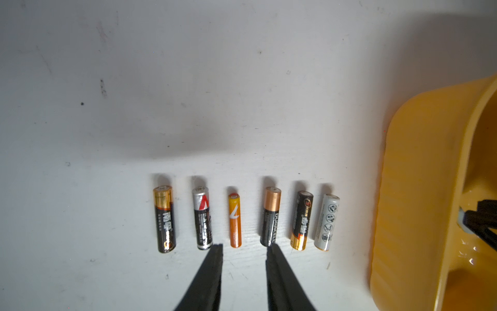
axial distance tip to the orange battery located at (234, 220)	4.6 centimetres
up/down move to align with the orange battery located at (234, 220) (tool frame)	2.8 centimetres down
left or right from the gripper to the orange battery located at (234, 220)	Left
